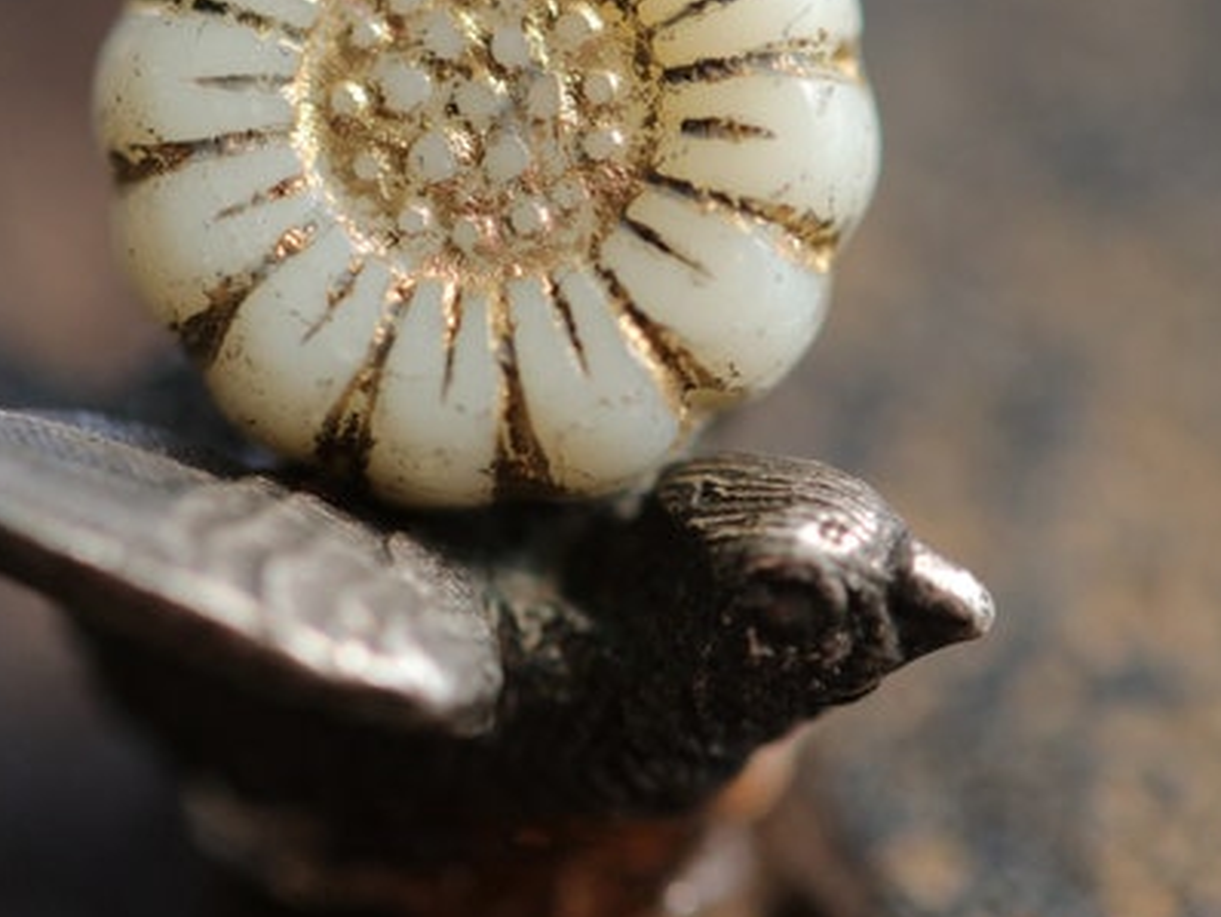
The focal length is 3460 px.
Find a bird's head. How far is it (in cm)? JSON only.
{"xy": [793, 590], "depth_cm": 5.4}
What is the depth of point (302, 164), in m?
0.055
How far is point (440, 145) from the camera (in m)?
0.055
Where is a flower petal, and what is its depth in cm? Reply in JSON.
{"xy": [302, 341], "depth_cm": 5.5}
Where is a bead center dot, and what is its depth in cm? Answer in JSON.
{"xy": [477, 102], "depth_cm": 5.5}
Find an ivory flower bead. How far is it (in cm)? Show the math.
Pixel: (489, 118)
Edge pixels: (96, 93), (875, 148)
Apparent size = √((875 - 96)² + (148 - 93)²) = 781 px
Real size ≈ 1.3 cm
Depth = focal length · real size / apparent size = 3460 · 1.3 / 781 = 5.8 cm
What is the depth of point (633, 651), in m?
0.057
